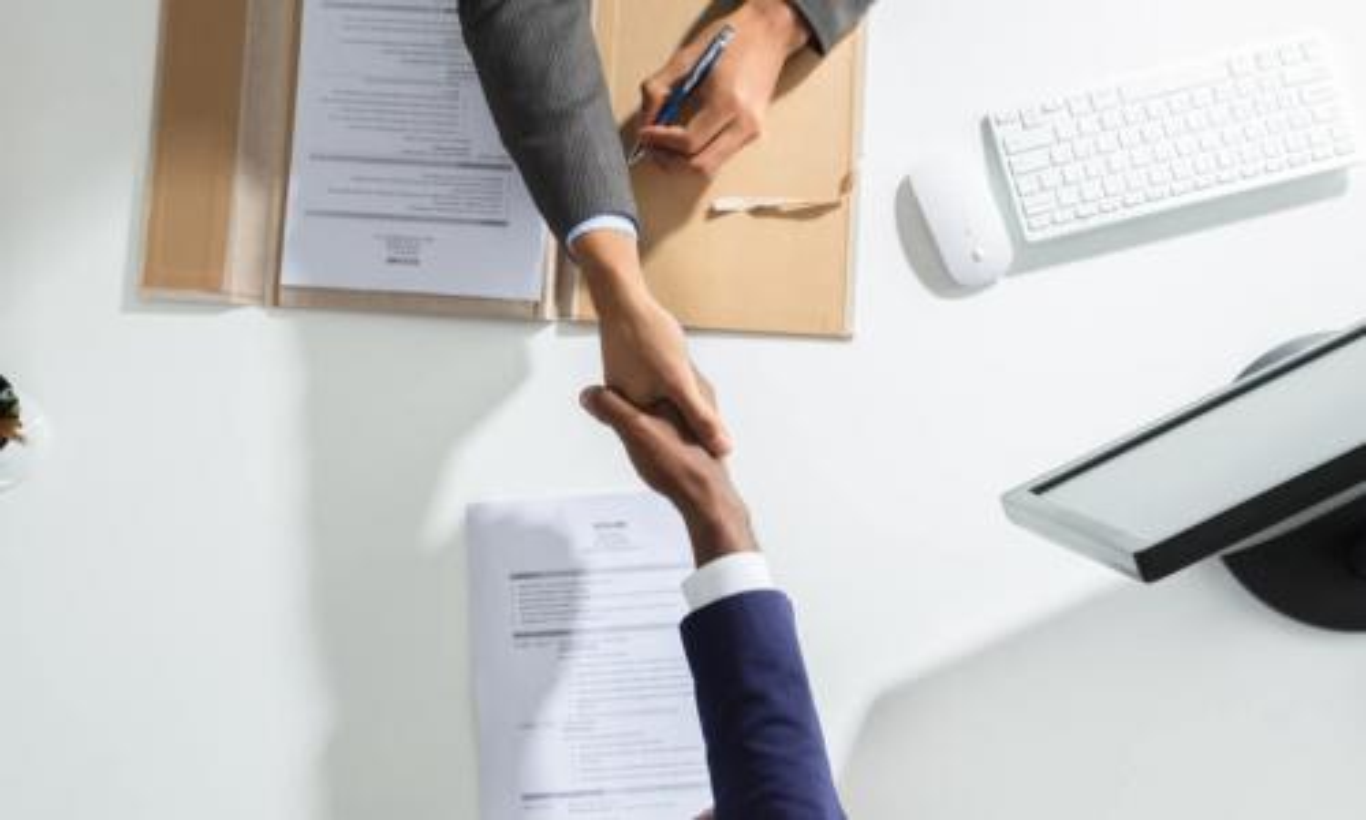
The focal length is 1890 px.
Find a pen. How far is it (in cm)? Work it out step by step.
Pixel: (687, 86)
Edges: (629, 162), (733, 28)
Size in pixels = √((733 − 629)² + (162 − 28)²) = 170 px
Physical size ≈ 13.2 cm
Depth = focal length × physical size / size in pixels = 1890 × 13.2 / 170 = 146.8 cm
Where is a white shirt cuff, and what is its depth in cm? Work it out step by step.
Pixel: (728, 580)
Edges: (684, 594), (766, 567)
Size in pixels = √((766 − 684)² + (594 − 567)²) = 86 px
Physical size ≈ 6.2 cm
Depth = focal length × physical size / size in pixels = 1890 × 6.2 / 86 = 136.3 cm
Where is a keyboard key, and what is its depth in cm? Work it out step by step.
Pixel: (1173, 83)
Edges: (1121, 94), (1228, 69)
Size in pixels = √((1228 − 1121)² + (94 − 69)²) = 110 px
Physical size ≈ 8.7 cm
Depth = focal length × physical size / size in pixels = 1890 × 8.7 / 110 = 149.5 cm
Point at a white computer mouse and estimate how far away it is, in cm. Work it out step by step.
Pixel: (963, 222)
Edges: (935, 162), (993, 282)
Size in pixels = √((993 − 935)² + (282 − 162)²) = 133 px
Physical size ≈ 10.6 cm
Depth = focal length × physical size / size in pixels = 1890 × 10.6 / 133 = 150.6 cm
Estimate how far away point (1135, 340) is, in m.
1.514
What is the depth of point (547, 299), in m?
1.511
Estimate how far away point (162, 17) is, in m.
1.527
